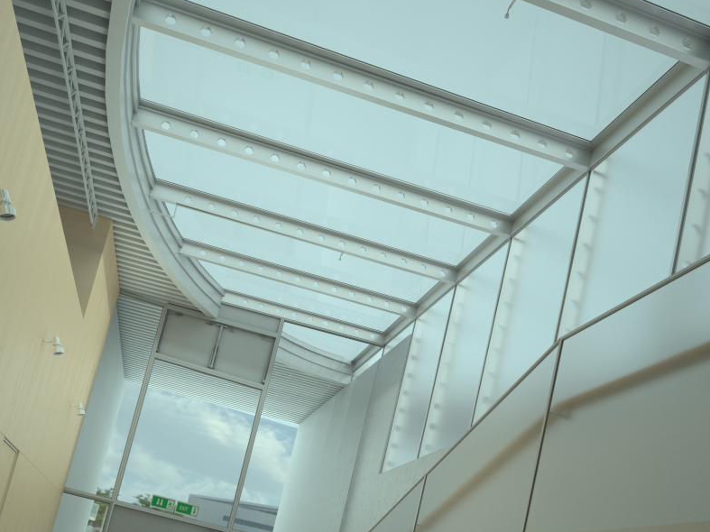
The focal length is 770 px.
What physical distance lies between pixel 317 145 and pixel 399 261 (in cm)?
258

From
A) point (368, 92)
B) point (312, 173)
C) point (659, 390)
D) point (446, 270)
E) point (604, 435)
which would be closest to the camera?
point (659, 390)

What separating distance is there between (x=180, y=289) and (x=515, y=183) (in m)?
5.87

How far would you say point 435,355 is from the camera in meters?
11.3

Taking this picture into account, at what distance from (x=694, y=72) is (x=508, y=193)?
8.98 feet

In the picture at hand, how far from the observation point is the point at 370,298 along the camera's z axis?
13167 mm

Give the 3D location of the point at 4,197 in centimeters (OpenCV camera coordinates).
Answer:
(-220, -40, 518)

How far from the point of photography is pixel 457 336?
1057 cm

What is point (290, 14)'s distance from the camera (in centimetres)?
756

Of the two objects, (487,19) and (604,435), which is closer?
(604,435)

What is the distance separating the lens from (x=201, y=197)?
10892mm

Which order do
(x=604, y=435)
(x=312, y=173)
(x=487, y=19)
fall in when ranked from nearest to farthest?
(x=604, y=435) → (x=487, y=19) → (x=312, y=173)

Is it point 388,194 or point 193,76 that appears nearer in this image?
point 193,76

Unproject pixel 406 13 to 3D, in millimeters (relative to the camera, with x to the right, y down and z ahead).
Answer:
(418, -1947, 7299)

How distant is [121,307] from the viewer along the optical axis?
13.5 m

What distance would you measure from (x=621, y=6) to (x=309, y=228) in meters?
5.29

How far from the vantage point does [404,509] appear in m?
5.17

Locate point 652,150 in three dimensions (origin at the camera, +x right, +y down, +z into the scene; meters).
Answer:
(2.55, -0.92, 7.26)

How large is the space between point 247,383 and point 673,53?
8.77 m

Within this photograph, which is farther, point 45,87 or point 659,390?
point 45,87

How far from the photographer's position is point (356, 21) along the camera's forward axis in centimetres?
748

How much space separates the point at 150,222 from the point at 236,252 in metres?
1.82

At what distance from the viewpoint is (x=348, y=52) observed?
309 inches
